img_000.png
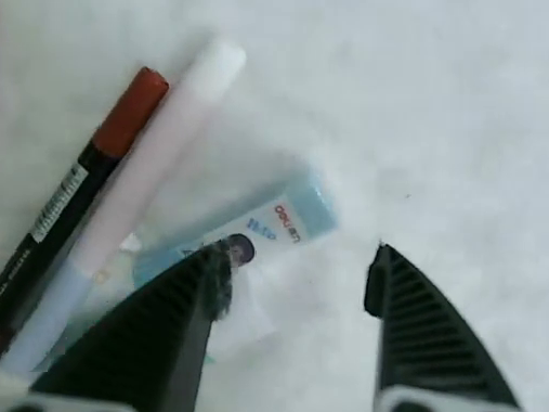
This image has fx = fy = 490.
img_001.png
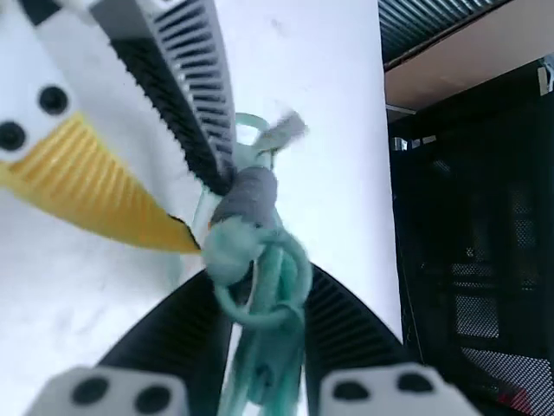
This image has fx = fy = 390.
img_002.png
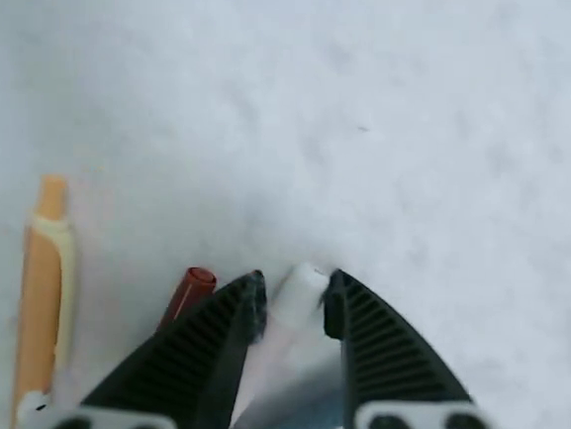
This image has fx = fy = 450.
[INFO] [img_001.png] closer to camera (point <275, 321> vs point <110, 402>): point <110, 402>
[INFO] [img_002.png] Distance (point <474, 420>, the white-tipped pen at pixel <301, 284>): 6.8 cm
